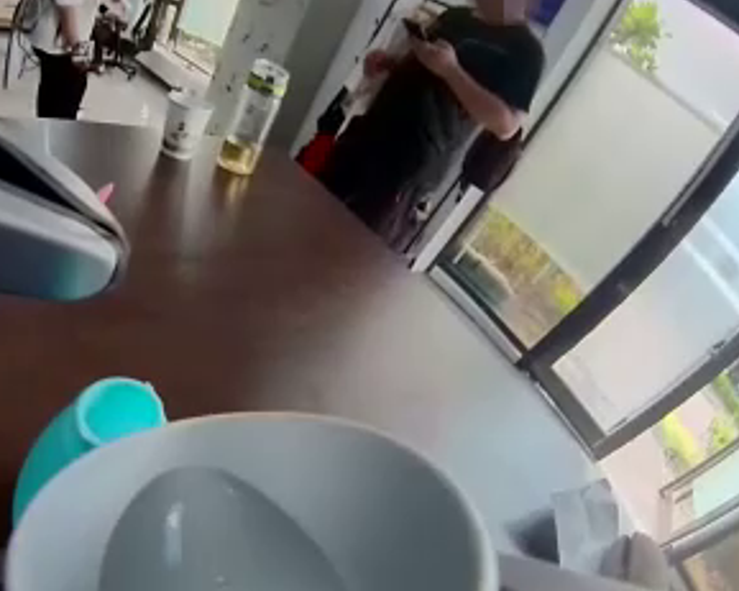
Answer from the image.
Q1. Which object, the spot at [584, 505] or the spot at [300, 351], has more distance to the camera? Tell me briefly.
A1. The spot at [584, 505] sits farther back.

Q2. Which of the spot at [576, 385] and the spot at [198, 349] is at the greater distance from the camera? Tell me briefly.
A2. The spot at [576, 385] lies farther out.

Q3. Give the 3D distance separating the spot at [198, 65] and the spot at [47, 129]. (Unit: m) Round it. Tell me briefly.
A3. Close to 5.17 m.

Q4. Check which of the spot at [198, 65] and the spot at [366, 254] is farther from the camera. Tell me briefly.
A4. I think the spot at [198, 65].

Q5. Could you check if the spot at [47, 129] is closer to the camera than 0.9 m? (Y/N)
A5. Y

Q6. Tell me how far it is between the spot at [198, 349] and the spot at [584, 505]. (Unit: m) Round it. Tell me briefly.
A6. approx 0.48 m

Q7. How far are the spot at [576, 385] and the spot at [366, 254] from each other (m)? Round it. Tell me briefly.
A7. 2.32 m

